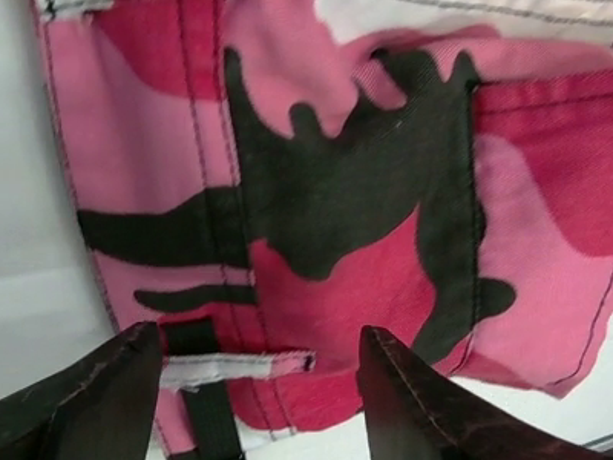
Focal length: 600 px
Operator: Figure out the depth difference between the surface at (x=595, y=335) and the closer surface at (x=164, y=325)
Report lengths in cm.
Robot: 3.2
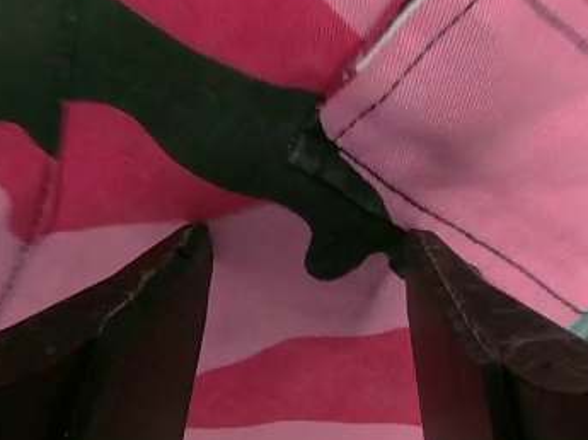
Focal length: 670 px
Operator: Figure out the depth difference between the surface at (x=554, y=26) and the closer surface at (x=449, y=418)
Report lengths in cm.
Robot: 3.2
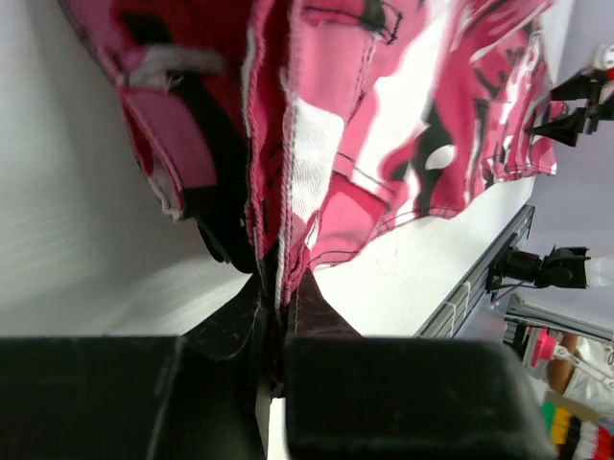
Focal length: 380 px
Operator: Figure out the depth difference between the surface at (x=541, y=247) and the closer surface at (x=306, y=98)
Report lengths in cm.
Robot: 92.2
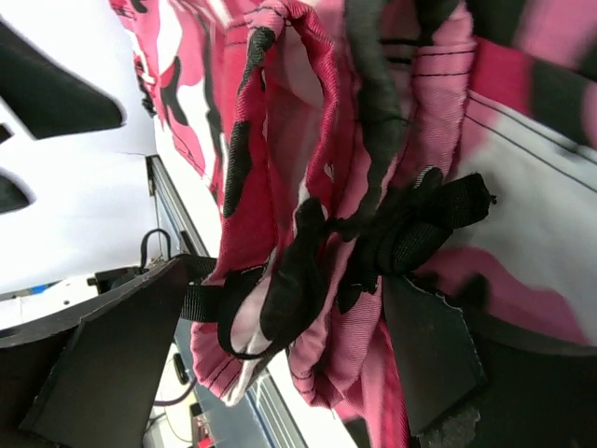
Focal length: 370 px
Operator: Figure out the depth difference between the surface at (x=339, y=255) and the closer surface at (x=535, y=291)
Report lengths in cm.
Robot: 2.8
